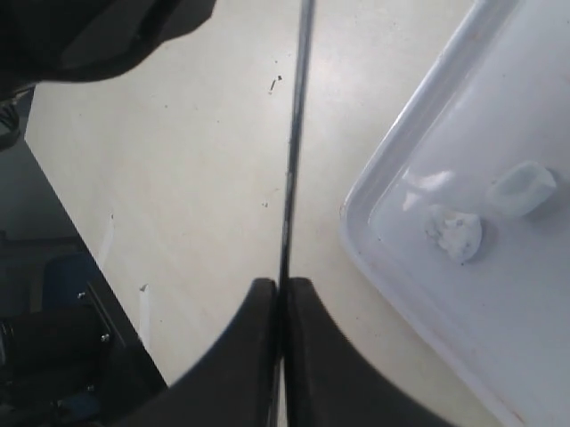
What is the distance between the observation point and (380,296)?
26.1 centimetres

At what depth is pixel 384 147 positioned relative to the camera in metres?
0.251

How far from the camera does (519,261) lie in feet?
0.680

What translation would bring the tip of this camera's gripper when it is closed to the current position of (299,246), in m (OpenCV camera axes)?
(0.012, 0.005, 0.188)

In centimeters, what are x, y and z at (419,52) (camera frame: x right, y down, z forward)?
(7.6, -8.0, 24.9)

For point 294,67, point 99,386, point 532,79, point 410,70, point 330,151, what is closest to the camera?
point 532,79

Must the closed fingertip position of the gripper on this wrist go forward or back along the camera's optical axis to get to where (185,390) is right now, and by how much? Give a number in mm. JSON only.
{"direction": "back", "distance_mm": 52}

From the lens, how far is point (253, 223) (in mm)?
342

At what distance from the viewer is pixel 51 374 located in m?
0.438

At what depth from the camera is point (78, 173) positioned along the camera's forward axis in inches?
23.31

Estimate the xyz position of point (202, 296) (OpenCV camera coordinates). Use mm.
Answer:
(-71, 89, 386)

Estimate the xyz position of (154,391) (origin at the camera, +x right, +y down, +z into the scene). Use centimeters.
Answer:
(-12.5, 19.1, 43.0)

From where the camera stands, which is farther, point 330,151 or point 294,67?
point 294,67

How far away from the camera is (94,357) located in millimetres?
463

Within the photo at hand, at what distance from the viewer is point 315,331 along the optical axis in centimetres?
8.8

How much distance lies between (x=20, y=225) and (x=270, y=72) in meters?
1.344

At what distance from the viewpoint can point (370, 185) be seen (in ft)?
0.850

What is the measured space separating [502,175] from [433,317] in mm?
83

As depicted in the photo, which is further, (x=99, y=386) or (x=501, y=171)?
(x=99, y=386)

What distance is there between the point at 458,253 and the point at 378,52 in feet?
0.419

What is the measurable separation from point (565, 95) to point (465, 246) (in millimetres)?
83

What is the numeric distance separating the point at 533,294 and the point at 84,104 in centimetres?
56.4

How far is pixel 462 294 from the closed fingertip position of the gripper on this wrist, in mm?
141

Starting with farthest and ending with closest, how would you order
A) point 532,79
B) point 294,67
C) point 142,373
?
point 142,373 → point 294,67 → point 532,79

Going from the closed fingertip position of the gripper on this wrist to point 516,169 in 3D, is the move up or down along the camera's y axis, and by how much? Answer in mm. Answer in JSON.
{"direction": "up", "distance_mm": 43}

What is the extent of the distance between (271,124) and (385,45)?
10.4 centimetres
